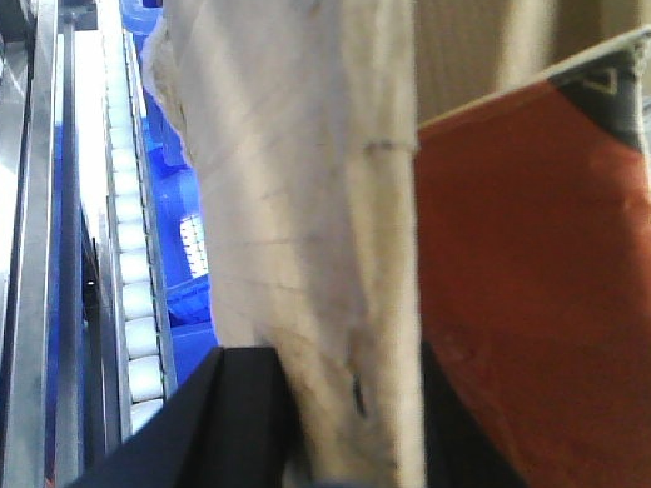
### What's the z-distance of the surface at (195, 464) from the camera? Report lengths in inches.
I'd estimate 3 inches.

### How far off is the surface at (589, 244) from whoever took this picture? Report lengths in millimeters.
The surface at (589, 244) sits about 118 millimeters away.

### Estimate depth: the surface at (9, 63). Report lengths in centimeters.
I'd say 63 centimeters.

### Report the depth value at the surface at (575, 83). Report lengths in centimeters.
10 centimeters, roughly.

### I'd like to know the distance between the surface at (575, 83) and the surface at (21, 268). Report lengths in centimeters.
Close to 45 centimeters.

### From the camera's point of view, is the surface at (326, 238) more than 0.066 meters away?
Yes

